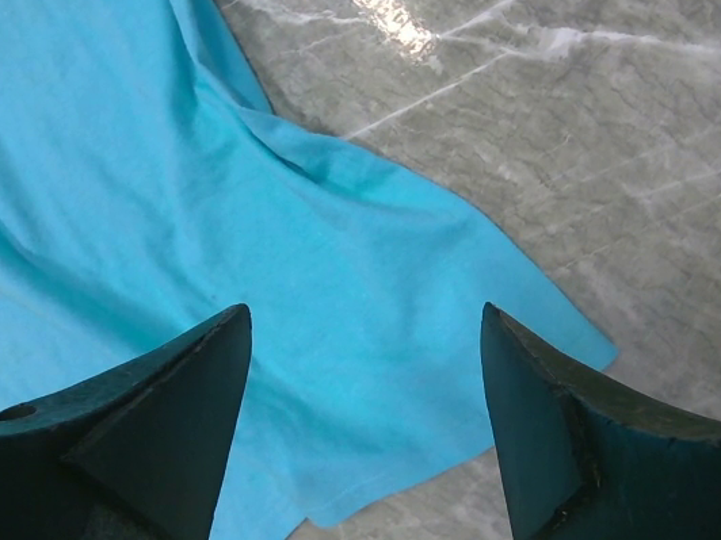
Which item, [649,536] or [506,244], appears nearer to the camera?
[649,536]

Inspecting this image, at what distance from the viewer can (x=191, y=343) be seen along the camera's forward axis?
0.375 ft

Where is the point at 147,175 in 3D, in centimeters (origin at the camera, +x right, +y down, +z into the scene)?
(-11.1, -4.9, 27.9)

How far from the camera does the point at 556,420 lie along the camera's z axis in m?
0.082

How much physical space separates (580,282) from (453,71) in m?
0.114

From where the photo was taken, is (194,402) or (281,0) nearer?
(194,402)

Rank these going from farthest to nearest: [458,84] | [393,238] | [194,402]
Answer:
1. [393,238]
2. [458,84]
3. [194,402]

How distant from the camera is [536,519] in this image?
0.094 metres

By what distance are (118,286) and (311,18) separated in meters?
0.175

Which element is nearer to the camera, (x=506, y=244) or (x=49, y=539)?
(x=49, y=539)

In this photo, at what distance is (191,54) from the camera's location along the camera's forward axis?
25.4 centimetres

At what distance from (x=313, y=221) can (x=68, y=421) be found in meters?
0.201

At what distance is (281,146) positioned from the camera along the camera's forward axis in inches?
9.67

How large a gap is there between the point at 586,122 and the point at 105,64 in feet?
0.778

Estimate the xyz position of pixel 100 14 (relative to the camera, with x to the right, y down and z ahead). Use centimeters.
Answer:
(-13.0, -12.8, 26.5)

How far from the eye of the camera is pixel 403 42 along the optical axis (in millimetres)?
240

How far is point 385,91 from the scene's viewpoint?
24.6cm

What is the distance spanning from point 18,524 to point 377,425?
23.1 centimetres

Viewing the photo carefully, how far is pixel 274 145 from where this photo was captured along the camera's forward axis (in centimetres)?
24.6

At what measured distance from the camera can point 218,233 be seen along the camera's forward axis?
0.911 feet

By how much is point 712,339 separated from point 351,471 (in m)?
0.190

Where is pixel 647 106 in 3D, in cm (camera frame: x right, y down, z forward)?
(12.5, -7.1, 22.3)

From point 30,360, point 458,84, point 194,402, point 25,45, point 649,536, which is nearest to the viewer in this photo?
point 649,536
